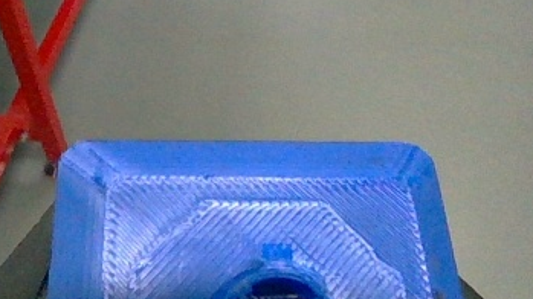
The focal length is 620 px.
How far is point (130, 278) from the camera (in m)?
0.07
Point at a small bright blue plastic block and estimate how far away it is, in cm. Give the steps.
Position in the image: (251, 281)
Opposite edges: (51, 280), (457, 280)
Span in the image = 457 - 51 = 406 px
Physical span ≈ 4.5 cm
Distance = focal length * physical span / span in the image = 620 * 4.5 / 406 = 6.9 cm
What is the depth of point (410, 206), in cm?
6.9
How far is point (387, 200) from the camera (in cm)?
7.0
